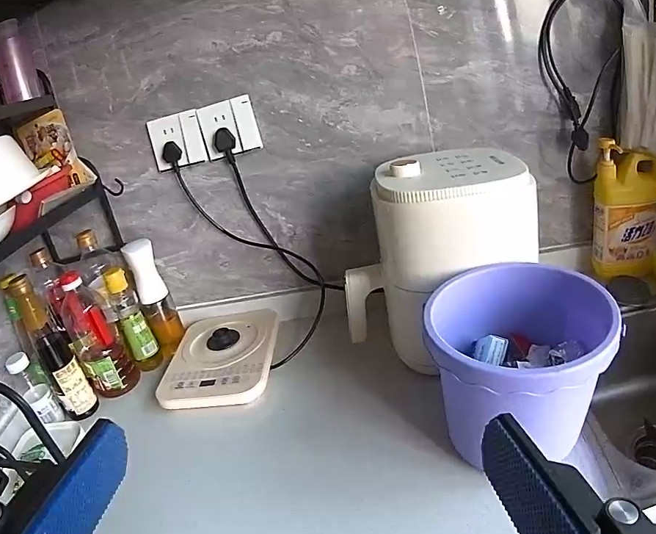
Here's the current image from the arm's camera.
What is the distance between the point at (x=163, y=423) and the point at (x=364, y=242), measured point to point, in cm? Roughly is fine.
approx 42 cm
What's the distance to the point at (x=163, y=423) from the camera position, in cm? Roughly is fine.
59 cm or so.
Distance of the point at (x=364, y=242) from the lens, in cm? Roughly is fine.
74 cm.
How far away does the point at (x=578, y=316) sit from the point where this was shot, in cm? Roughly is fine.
43 cm, roughly.
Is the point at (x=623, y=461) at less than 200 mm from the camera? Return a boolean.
False
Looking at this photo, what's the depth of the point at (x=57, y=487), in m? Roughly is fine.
The camera is 0.07 m from the point at (x=57, y=487).
